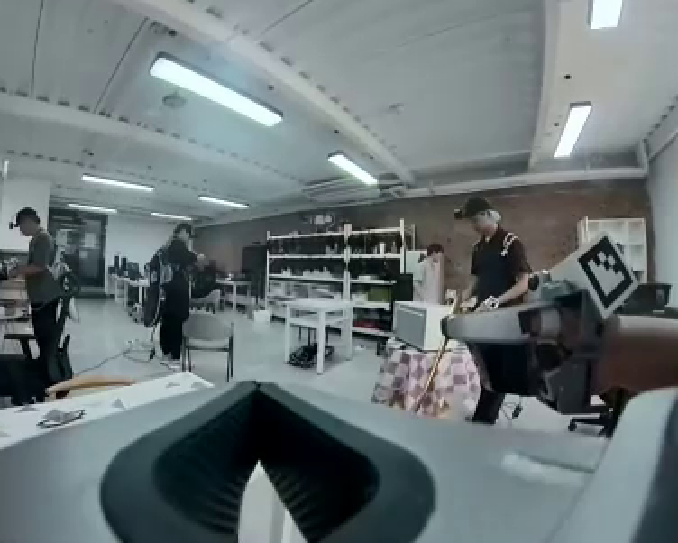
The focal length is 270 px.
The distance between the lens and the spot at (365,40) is 1.67 m.
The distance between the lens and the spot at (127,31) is 1.10 m.
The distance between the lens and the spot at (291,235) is 4.98 m.
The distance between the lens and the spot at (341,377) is 2.98 m.
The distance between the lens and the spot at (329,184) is 4.68 m.
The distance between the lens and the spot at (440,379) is 1.61 m.
